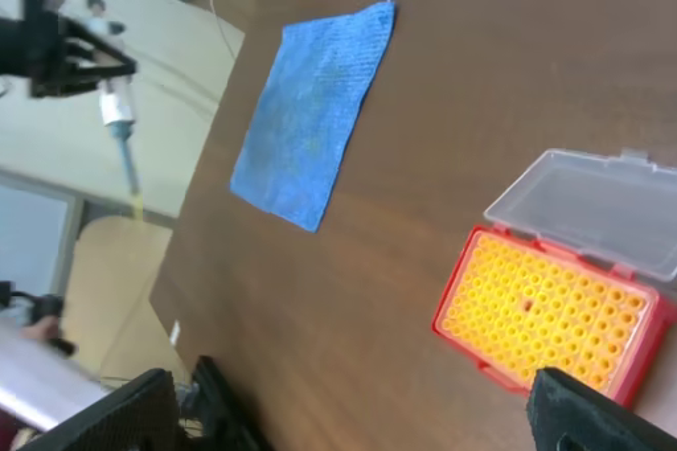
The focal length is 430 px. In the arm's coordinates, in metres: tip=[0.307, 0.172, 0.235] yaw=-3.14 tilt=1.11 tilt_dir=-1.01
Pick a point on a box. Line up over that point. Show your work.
Box: pixel (553, 311)
Where the gripper would land: (630, 398)
Offset right in the picture ≈ -0.028 m
Offset up in the picture ≈ 0.049 m
Picture right, in the arm's axes = (cos(yaw), sin(yaw)) = (cos(-3.14), sin(-3.14)) = (-1.000, -0.002)
Picture up, in the arm's axes = (-sin(yaw), cos(yaw)) = (0.002, -1.000)
Move = offset right × picture right + offset up × picture up = -0.028 × (-1.000, -0.002) + 0.049 × (0.002, -1.000) = (0.028, -0.049) m
Goal = tip + move = (0.307, 0.172) + (0.028, -0.049) = (0.335, 0.123) m
Length of the move = √(0.028² + (-0.049)²) = 0.056 m
Lined up before moving (within 0.02 m)? 0.056 ≥ 0.02, so no
